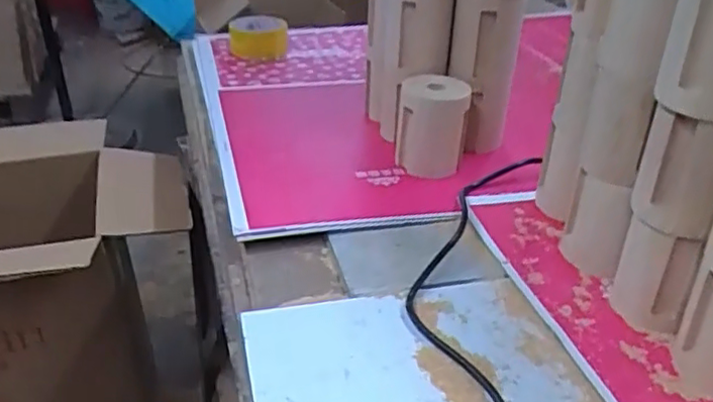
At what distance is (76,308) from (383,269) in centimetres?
49.3

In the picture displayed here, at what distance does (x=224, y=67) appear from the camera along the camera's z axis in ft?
3.941

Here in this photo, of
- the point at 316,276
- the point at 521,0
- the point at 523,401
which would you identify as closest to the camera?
the point at 523,401

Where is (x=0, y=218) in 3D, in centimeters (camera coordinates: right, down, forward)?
(-55.0, 2.7, 102.2)

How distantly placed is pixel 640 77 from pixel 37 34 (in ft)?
7.692

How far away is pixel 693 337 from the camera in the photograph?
1.715 feet

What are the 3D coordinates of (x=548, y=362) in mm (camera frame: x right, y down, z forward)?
(157, 131, 540)

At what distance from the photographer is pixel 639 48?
533 mm

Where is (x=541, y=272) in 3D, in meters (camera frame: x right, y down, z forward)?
(0.182, 0.070, 0.648)

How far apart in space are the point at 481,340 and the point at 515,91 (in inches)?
24.26

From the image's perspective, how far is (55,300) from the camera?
2.952 ft

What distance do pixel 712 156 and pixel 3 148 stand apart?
105.5 cm

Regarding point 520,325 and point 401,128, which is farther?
point 401,128

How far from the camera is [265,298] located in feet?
1.960

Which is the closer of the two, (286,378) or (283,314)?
(286,378)

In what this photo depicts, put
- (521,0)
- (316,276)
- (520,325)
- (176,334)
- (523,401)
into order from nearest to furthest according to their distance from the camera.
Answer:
(523,401), (520,325), (316,276), (521,0), (176,334)

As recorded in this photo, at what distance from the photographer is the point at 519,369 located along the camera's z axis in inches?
20.98

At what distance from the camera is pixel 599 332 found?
57.2cm

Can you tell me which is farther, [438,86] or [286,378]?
[438,86]

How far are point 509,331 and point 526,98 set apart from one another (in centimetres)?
62.2

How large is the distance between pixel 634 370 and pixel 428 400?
0.574ft

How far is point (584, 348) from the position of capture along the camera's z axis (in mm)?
552

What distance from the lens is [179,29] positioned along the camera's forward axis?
6.532 feet
